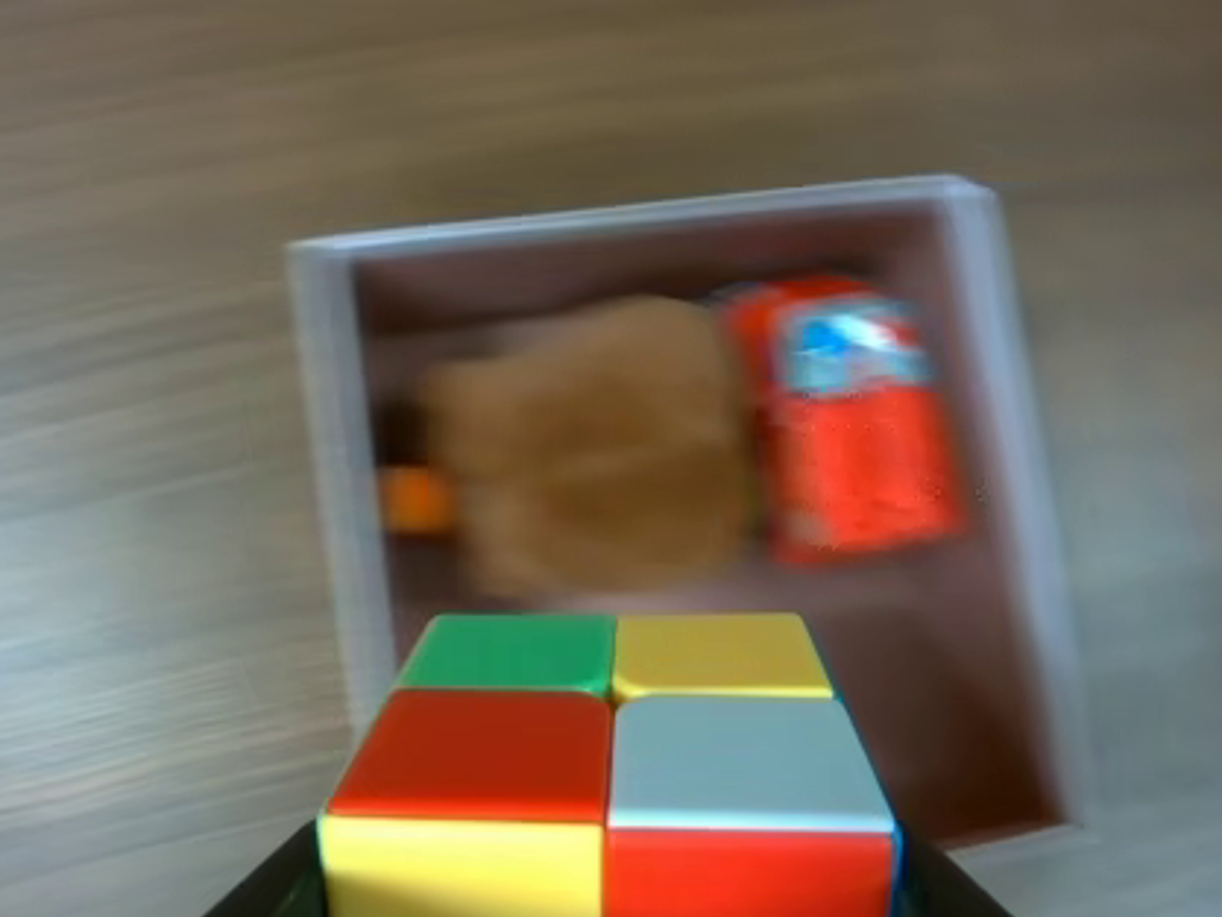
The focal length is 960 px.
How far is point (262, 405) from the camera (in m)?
0.338
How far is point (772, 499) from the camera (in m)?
0.302
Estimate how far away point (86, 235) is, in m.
0.335
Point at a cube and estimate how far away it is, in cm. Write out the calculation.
Position in the image: (470, 804)
Endpoints: (322, 867), (600, 874)
Span in the image = √((600 − 322)² + (874 − 867)²) = 278 px
Real span ≈ 2.4 cm
Depth = focal length × real span / span in the image = 960 × 2.4 / 278 = 8.3 cm
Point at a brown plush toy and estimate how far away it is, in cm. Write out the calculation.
Position in the image: (587, 426)
Endpoints: (457, 498), (746, 411)
Span in the image = √((746 − 457)² + (498 − 411)²) = 302 px
Real span ≈ 9.0 cm
Depth = focal length × real span / span in the image = 960 × 9.0 / 302 = 28.6 cm
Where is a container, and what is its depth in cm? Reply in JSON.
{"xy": [939, 619], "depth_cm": 34.7}
